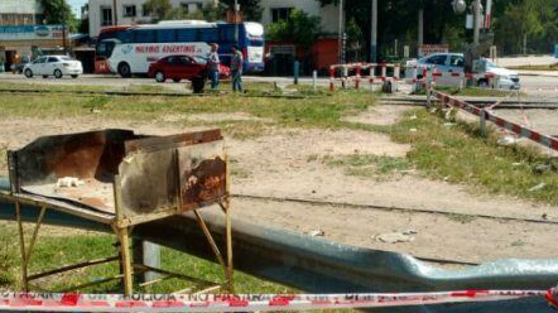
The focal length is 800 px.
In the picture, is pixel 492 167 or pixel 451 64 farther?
pixel 451 64

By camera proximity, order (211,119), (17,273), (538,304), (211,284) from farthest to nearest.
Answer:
(211,119) → (17,273) → (211,284) → (538,304)

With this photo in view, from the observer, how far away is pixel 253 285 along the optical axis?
577cm

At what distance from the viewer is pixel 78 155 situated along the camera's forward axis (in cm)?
571

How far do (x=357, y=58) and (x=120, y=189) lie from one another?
207 ft

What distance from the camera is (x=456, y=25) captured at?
218 ft

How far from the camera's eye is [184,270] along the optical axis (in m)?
6.16

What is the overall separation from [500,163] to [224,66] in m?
33.8

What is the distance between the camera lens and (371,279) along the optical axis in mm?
4103

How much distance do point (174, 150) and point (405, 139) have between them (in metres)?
10.5

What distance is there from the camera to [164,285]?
5698mm

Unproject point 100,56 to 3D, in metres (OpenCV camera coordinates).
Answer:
(-12.40, -6.96, 55.18)

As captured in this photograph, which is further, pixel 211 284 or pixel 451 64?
pixel 451 64

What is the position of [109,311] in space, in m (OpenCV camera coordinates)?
(-0.78, 0.71, 3.63)

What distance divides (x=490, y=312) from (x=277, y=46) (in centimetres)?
6028

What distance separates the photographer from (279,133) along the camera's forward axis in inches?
625

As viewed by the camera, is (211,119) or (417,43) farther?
(417,43)

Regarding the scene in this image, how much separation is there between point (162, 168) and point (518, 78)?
1087 inches

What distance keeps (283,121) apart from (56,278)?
469 inches

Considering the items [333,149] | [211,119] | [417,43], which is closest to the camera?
[333,149]

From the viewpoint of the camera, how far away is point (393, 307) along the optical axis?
397 cm

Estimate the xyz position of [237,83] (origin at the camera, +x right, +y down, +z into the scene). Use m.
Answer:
(-1.51, -2.65, 29.23)

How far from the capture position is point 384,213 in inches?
338
